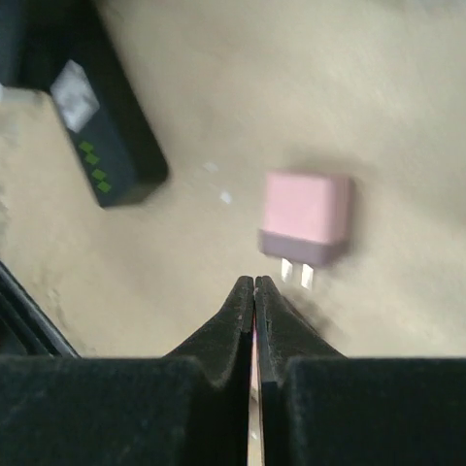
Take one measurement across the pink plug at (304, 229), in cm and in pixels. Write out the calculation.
Real size ≈ 4.6 cm
Opposite edges: (262, 227), (349, 233)
Apparent size = √((349 − 262)² + (233 − 227)²) = 87 px
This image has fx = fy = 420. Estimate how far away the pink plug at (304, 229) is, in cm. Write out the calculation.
Depth = focal length × real size / apparent size = 420 × 4.6 / 87 = 22.2 cm
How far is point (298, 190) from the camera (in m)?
0.213
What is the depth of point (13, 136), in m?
0.399
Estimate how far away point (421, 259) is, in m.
0.208
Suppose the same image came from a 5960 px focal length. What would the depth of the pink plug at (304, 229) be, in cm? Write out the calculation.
Depth = focal length × real size / apparent size = 5960 × 4.6 / 87 = 315.1 cm
